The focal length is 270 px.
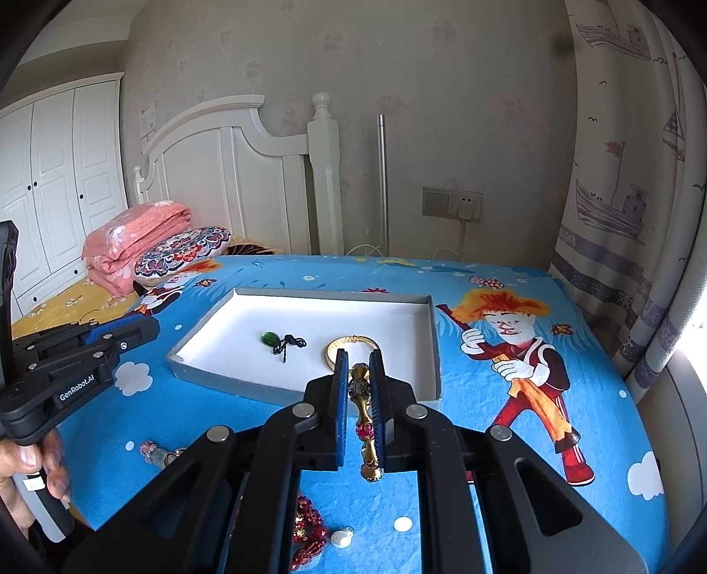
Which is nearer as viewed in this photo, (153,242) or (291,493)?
(291,493)

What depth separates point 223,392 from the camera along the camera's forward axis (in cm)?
25.5

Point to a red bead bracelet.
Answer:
(309, 526)

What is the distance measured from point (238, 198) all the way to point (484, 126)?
0.93 meters

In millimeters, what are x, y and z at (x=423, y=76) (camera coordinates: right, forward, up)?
(196, 584, 620)

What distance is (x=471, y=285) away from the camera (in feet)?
1.41

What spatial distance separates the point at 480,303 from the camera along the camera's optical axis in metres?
0.38

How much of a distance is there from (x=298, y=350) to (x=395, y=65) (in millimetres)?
816

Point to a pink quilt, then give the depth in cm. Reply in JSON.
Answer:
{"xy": [137, 247], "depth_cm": 89.1}

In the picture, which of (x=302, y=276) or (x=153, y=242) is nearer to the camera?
(x=302, y=276)

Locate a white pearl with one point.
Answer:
(343,538)

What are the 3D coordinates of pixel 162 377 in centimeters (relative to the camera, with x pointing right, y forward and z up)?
(-24.3, 26.9, -10.8)

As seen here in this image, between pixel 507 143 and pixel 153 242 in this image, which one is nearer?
pixel 507 143

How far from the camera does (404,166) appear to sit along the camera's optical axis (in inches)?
29.33

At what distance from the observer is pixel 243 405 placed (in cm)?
24.3

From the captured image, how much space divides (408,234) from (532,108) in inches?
22.21

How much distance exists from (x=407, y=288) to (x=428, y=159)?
486 millimetres

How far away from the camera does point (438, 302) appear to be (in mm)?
393

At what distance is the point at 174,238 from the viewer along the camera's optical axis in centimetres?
85.8

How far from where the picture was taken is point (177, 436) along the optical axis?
0.20 metres
